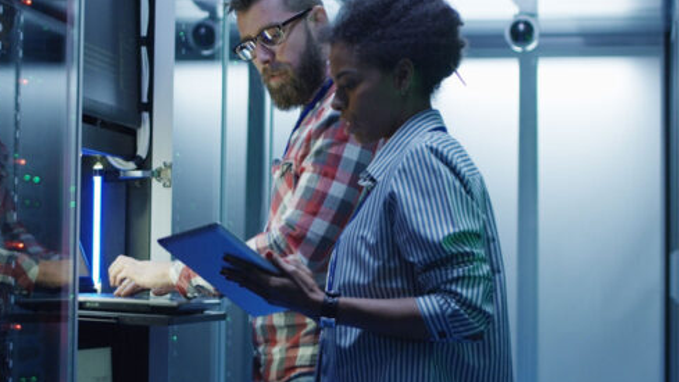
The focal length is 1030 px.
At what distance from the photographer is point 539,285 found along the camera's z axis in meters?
5.78

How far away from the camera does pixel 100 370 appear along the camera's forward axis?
2875 mm

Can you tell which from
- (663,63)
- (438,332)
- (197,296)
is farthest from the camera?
(663,63)

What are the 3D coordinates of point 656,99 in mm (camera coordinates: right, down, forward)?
(1747, -506, 5703)

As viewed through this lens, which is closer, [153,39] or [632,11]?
[153,39]

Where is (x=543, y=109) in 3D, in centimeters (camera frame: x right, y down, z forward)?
(115, -46, 578)

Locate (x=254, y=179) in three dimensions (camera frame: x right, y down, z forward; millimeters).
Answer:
(-312, -41, 3772)

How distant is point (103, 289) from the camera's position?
3.17 metres

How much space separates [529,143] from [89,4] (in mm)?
3320

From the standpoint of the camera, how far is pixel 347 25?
166cm

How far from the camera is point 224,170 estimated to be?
3.45 meters

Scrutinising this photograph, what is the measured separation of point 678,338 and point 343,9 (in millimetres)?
3809

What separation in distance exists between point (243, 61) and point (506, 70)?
252cm

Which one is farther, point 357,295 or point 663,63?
point 663,63

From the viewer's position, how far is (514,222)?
5.79 m

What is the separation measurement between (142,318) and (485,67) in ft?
12.2

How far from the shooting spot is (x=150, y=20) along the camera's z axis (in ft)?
10.9

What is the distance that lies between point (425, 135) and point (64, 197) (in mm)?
846

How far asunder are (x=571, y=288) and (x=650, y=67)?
130cm

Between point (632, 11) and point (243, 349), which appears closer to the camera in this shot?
point (243, 349)

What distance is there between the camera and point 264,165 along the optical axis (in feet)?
12.5

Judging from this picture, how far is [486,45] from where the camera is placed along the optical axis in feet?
19.3

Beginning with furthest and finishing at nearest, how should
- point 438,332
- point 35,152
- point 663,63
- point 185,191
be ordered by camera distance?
1. point 663,63
2. point 185,191
3. point 35,152
4. point 438,332
